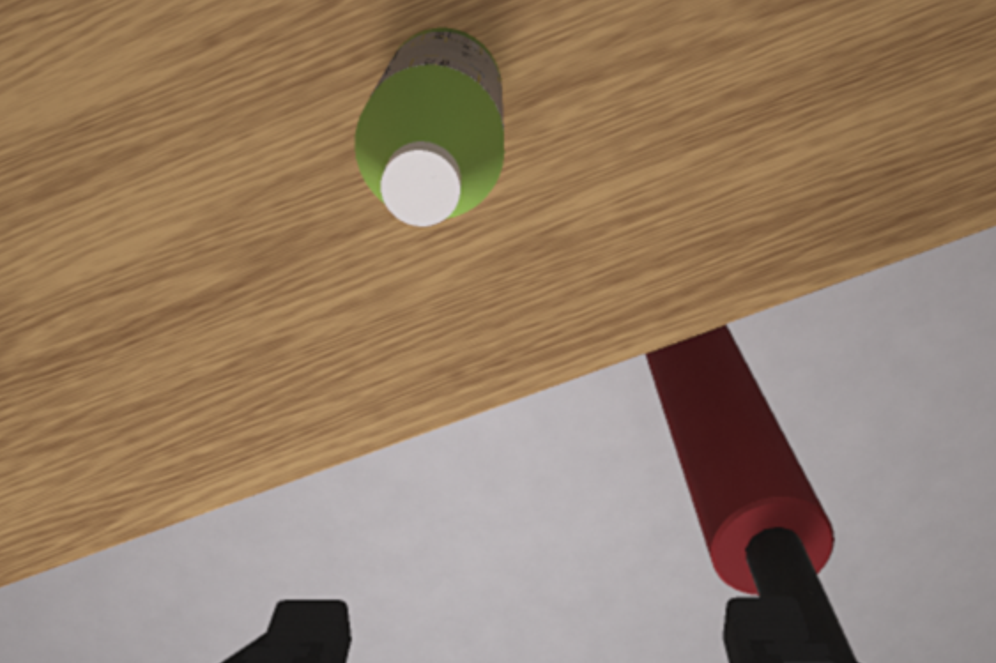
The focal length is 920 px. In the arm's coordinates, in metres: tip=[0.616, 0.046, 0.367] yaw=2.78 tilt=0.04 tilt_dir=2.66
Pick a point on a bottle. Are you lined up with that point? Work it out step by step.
Bottle: pixel (434, 128)
Spot straight below the gripper: (503, 59)
Gap right in the picture ≈ -0.030 m
Gap up in the picture ≈ 0.001 m
Picture right, in the arm's axes = (cos(yaw), sin(yaw)) = (cos(2.78), sin(2.78)) = (-0.935, 0.354)
Picture up, in the arm's axes = (-sin(yaw), cos(yaw)) = (-0.354, -0.935)
Move = gap right × picture right + gap up × picture up = -0.030 × (-0.935, 0.354) + 0.001 × (-0.354, -0.935) = (0.028, -0.012) m
Target = tip + move = (0.616, 0.046) + (0.028, -0.012) = (0.644, 0.034) m
Length of the move = √(0.028² + (-0.012)²) = 0.030 m
Lined up (within 0.02 m)? 0.030 ≥ 0.02, so no
